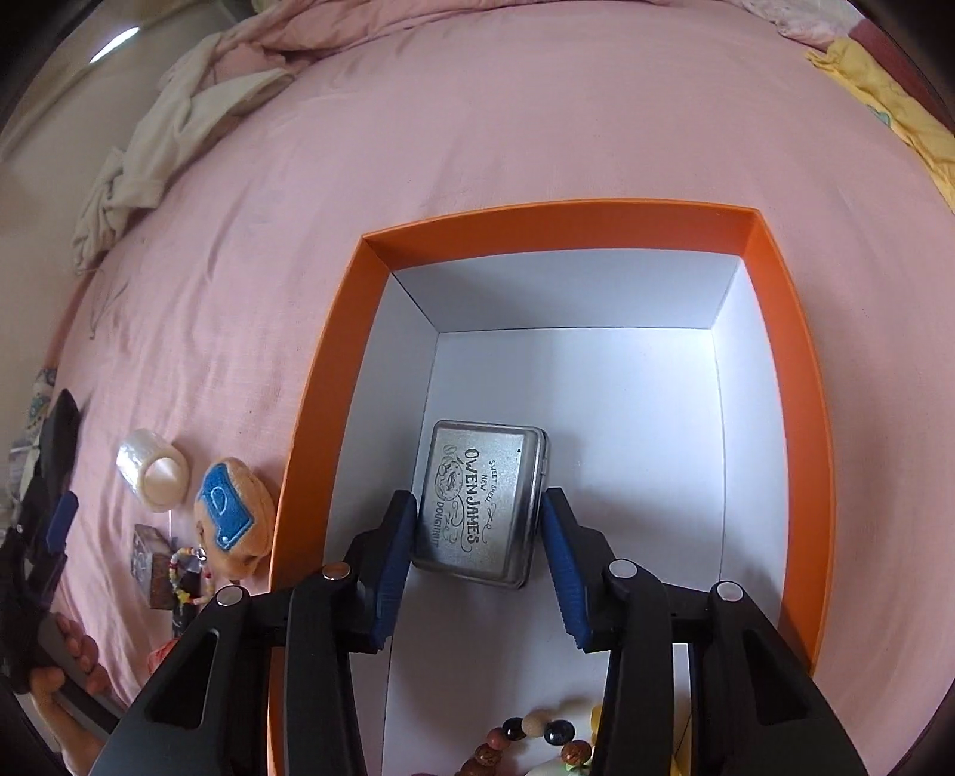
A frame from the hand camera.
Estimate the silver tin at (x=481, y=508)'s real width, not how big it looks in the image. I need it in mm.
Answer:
38 mm.
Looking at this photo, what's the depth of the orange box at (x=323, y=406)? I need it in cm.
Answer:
10.1 cm.
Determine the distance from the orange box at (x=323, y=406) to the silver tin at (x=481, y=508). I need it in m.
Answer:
0.056 m.
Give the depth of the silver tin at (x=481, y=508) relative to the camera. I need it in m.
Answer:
0.108 m.
